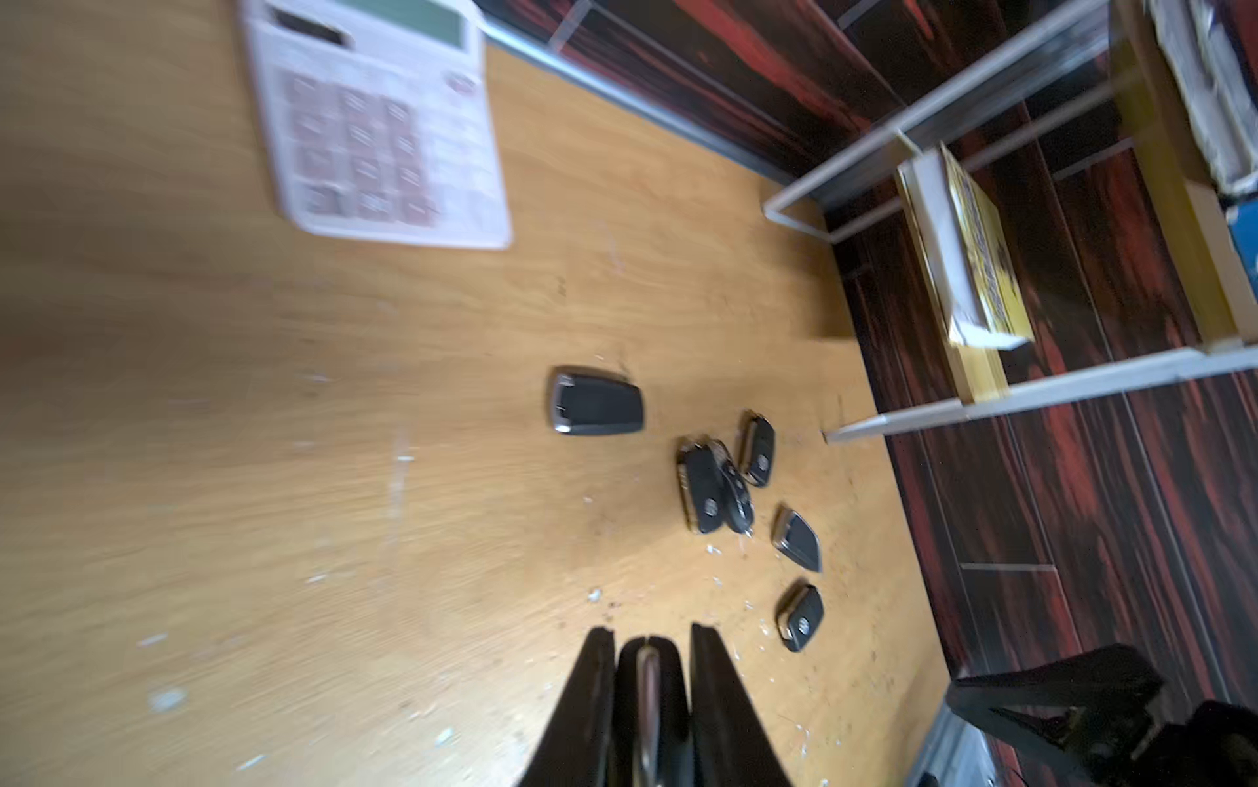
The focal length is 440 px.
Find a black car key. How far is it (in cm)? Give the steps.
Location: (757, 430)
Endpoints: (753, 485), (761, 416)
Span in pixels = √((761 - 753)² + (485 - 416)²) = 69 px
Real span ≈ 6.5 cm
Depth = focal length × real span / span in pixels = 440 × 6.5 / 69 = 41.4 cm
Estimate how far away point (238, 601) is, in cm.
18.3
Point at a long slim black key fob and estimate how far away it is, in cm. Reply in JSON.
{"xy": [701, 479], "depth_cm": 36.2}
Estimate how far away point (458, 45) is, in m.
0.282
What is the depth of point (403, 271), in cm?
25.8
